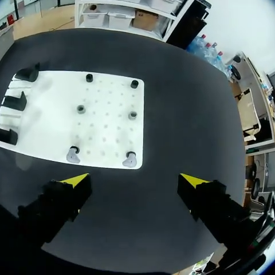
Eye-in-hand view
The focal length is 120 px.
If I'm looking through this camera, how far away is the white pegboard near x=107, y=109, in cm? 18 cm
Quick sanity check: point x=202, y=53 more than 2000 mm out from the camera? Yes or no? no
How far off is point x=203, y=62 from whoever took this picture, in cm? 32 cm
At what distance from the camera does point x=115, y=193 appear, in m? 0.17 m
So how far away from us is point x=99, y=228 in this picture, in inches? 6 in
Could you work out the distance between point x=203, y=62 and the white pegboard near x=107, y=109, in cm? 38 cm
